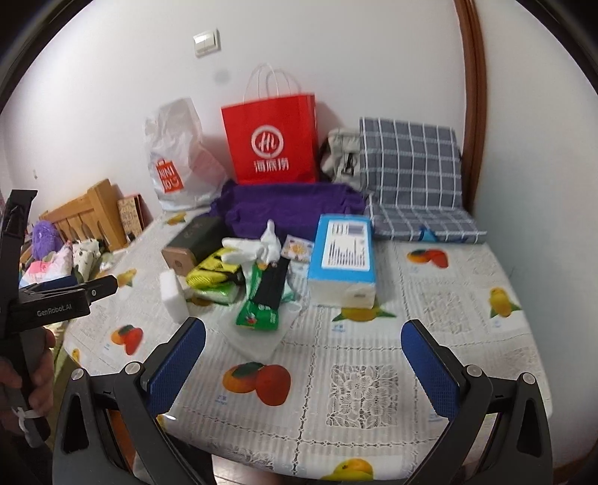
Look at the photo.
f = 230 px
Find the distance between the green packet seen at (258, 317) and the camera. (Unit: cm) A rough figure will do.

Its depth is about 30 cm.

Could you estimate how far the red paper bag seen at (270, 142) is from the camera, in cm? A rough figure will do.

The red paper bag seen at (270, 142) sits about 53 cm away.

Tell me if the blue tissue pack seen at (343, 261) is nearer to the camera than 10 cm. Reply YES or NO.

NO

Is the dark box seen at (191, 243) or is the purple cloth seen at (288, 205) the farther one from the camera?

The purple cloth, by depth.

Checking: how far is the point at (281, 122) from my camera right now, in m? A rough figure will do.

Roughly 0.50 m.

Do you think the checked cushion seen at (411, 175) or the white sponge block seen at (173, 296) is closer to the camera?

That would be the white sponge block.

